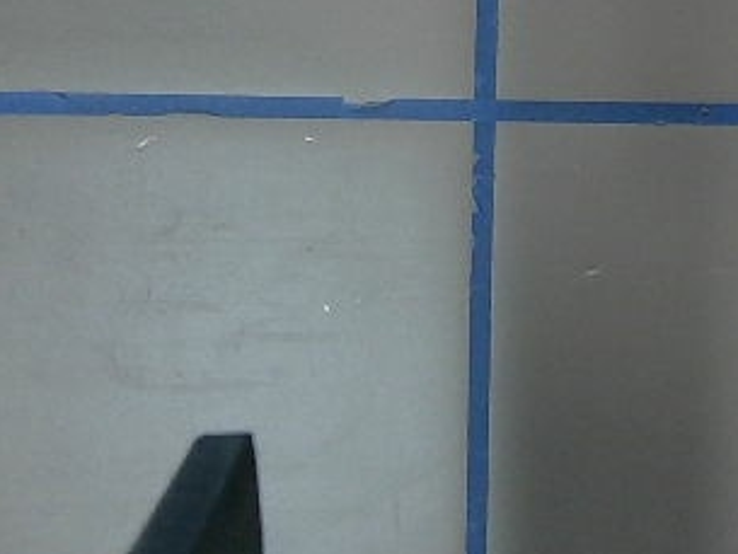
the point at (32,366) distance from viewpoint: 21.2 in
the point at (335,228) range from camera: 20.3 in
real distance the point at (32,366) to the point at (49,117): 4.4 in
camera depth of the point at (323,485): 21.1 in
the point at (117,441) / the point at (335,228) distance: 5.5 in
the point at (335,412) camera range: 20.9 in
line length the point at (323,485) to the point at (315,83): 7.2 in
